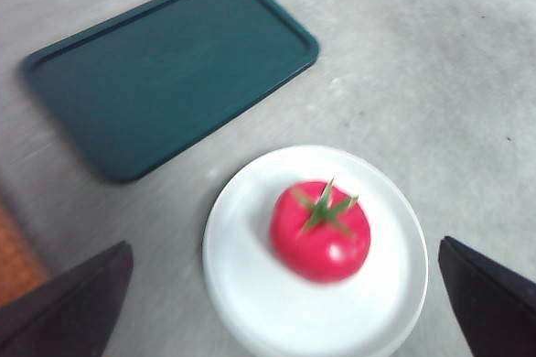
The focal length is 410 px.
Prompt: Does the tomato at (320, 230) appear to the right of the jaws? True or false?
Response: true

Prompt: Does the tomato at (320, 230) need to move down or up in the image so that it reaches the plate at (297, 323)?
Response: down

